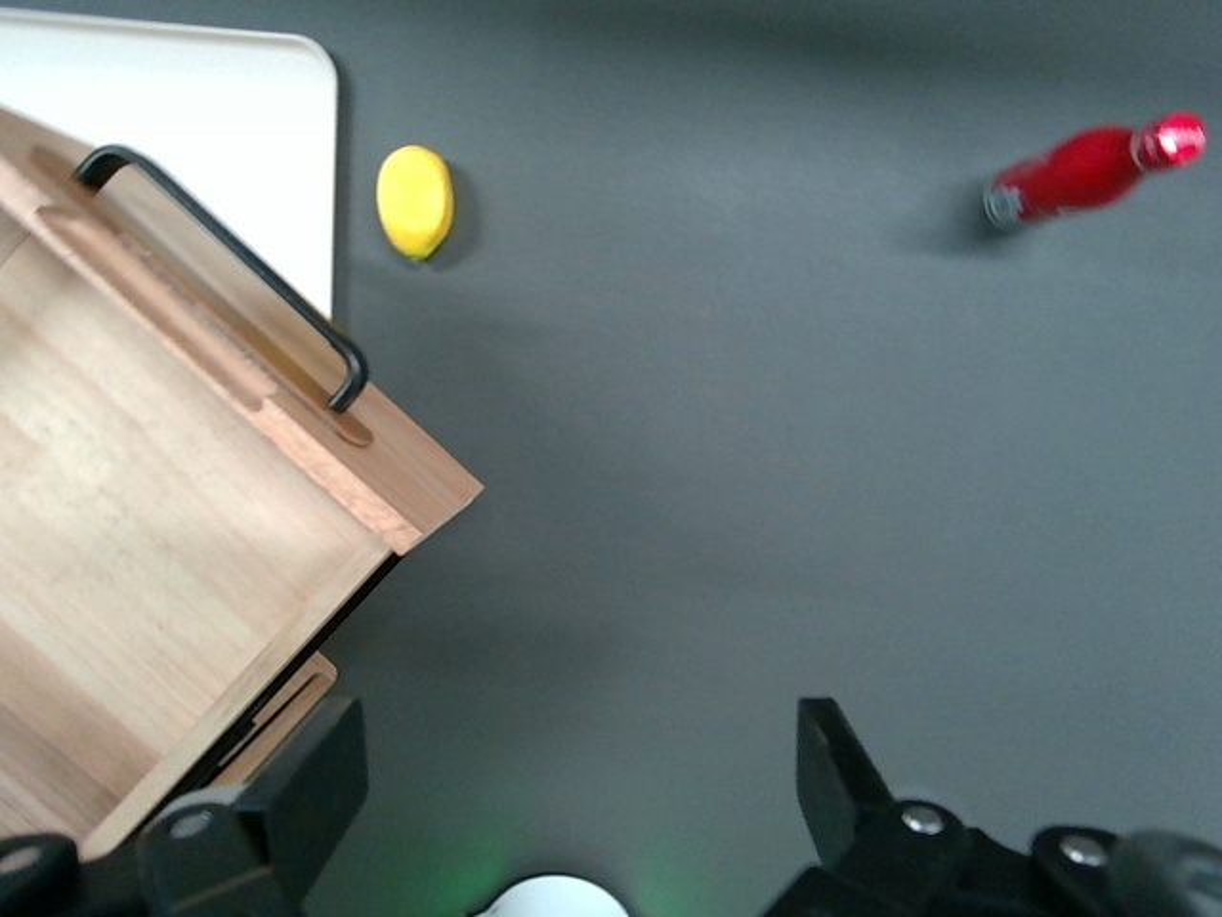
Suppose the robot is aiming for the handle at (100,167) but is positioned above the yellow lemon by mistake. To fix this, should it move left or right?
left
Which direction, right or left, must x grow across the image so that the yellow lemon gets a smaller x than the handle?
left
